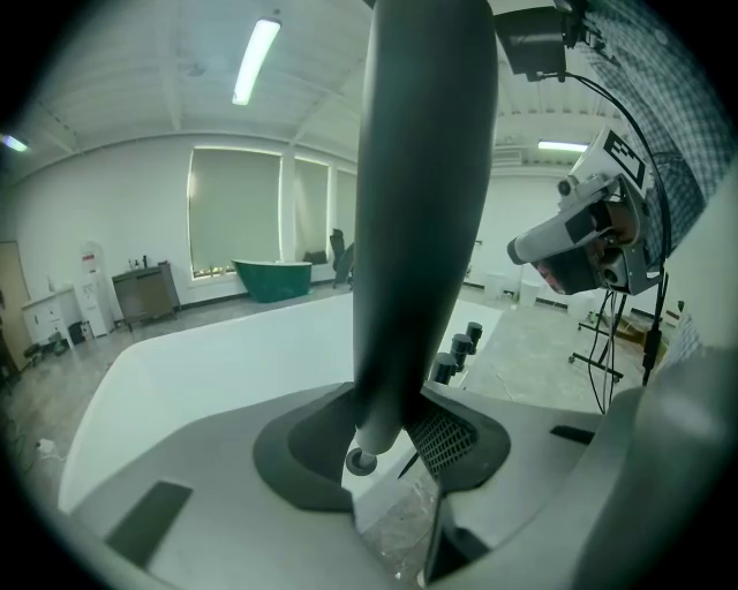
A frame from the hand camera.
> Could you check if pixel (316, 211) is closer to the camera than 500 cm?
yep
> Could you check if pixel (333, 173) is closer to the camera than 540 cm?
yep
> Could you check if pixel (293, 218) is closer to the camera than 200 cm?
nope
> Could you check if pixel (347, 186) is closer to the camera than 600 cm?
yep
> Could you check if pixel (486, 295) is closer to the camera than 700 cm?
yep
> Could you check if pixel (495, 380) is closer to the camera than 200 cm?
yep
